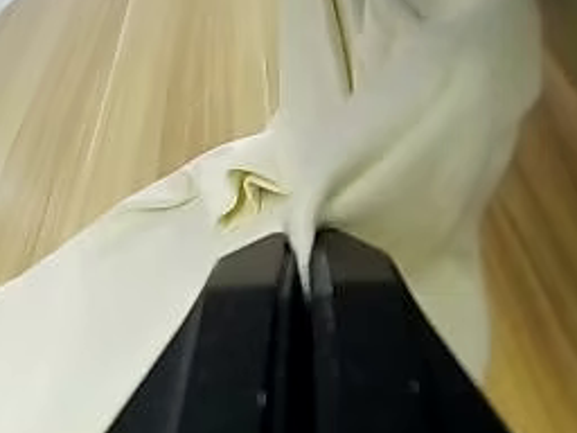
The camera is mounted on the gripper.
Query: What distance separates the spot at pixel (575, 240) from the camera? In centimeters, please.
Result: 20.0 centimeters.
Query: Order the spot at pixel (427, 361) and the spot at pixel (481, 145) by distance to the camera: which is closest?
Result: The spot at pixel (427, 361).
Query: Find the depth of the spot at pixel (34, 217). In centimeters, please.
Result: 46.7 centimeters.
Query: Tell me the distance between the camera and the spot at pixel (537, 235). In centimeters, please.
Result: 20.9 centimeters.
